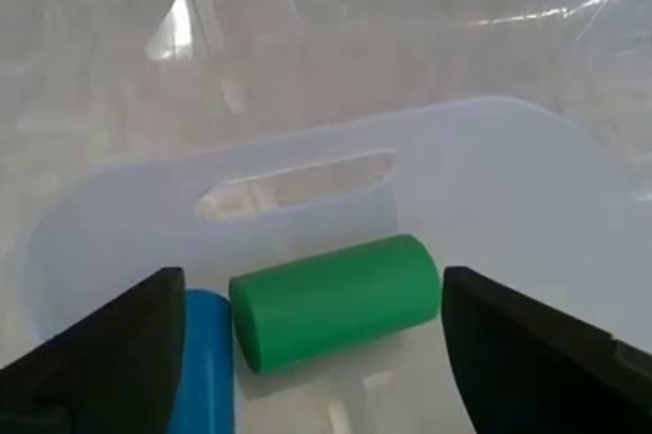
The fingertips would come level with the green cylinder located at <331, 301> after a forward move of 0.051 meters.
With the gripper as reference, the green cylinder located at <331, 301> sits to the right.
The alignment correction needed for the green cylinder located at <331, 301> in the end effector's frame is 0.011 meters right and 0.029 meters down.
